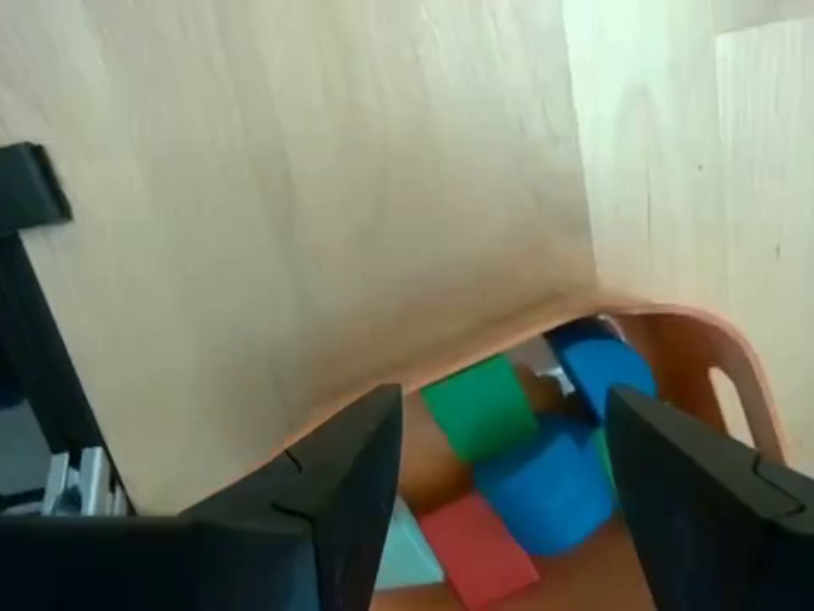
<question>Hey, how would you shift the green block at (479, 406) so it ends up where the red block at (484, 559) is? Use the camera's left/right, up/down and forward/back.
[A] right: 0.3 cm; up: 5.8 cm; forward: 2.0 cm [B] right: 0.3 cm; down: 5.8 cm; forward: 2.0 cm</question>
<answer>[B] right: 0.3 cm; down: 5.8 cm; forward: 2.0 cm</answer>
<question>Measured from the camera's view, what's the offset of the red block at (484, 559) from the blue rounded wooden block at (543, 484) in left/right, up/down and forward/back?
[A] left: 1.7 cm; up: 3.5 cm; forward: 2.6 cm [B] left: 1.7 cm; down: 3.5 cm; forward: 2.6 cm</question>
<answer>[B] left: 1.7 cm; down: 3.5 cm; forward: 2.6 cm</answer>
